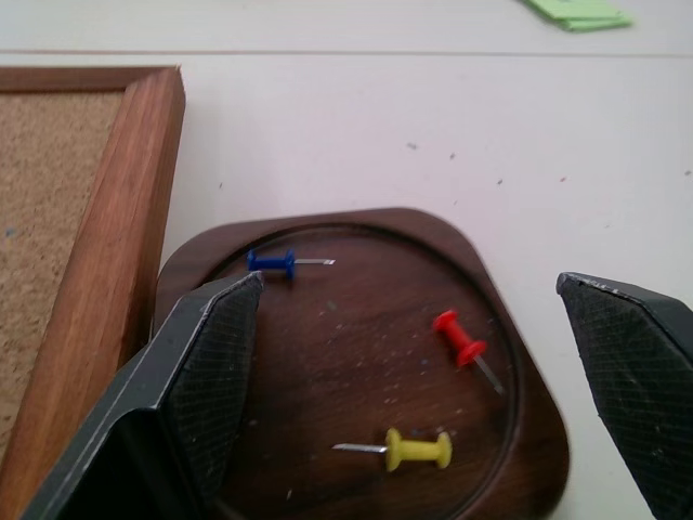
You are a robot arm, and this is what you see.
A straight line from the small dark brown glossy tray at (510, 455) to pixel (641, 327) would be 4.7 centimeters long.
From the camera's viewpoint, the farther of the small dark brown glossy tray at (510, 455) and pixel (641, 327) is the small dark brown glossy tray at (510, 455).
The depth gap between pixel (439, 463) and the farther pixel (239, 236) is 3.1 centimeters.
